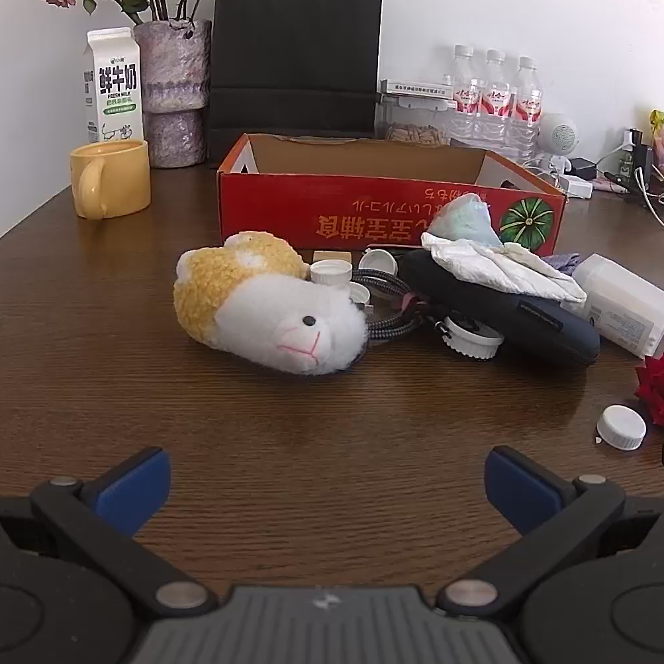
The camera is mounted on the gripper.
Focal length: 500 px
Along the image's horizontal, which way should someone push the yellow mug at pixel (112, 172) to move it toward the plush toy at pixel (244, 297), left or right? Right.
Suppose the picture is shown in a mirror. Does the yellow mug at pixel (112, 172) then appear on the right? Yes.
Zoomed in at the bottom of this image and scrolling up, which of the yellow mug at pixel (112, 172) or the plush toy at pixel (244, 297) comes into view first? The plush toy.
